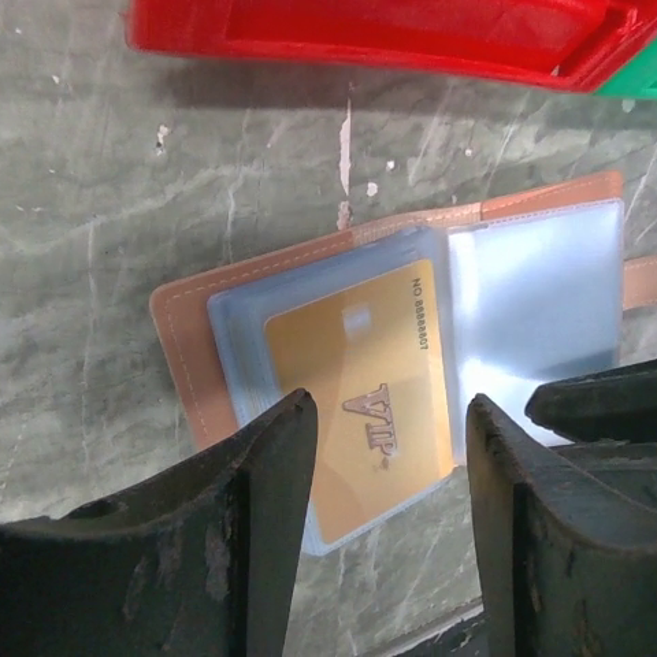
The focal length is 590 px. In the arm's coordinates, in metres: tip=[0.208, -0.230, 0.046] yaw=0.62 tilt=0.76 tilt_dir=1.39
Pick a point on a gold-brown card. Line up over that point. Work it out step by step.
Gold-brown card: pixel (356, 345)
Where the gripper would land: (338, 362)
Error right in the image ≈ 0.006 m
Error up in the image ≈ 0.005 m
Image right, in the arm's axes = (cos(yaw), sin(yaw)) = (cos(0.62), sin(0.62)) = (0.814, 0.581)
Image up, in the arm's axes = (-sin(yaw), cos(yaw)) = (-0.581, 0.814)
Move = error right × image right + error up × image up = 0.006 × (0.814, 0.581) + 0.005 × (-0.581, 0.814) = (0.002, 0.008) m
New position = tip + move = (0.208, -0.230) + (0.002, 0.008) = (0.210, -0.222) m
Length of the move = √(0.002² + 0.008²) = 0.008 m
Lined up before moving (within 0.02 m)? 0.008 < 0.02, so yes
